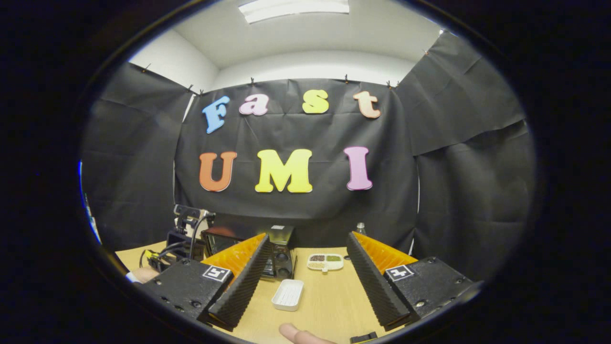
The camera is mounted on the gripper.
The point at column 339, row 149 vs the point at column 245, row 73: is the first one farther from the camera?
=> no
Tell me the distance from the camera to the point at column 209, row 168. (Unit: centimeters) No need to be exact. Just the number.
=> 91
Depth ordering question: the point at column 371, row 178 in front of the point at column 363, row 78 relative to the camera?
=> yes
Give me the range from the camera to the point at column 248, row 220. (Unit: centimeters) No need to be exact. Just the number.
=> 88
How far does the camera sit from the point at column 402, row 246? (Unit: centimeters) No need to be exact. Just the number.
=> 83
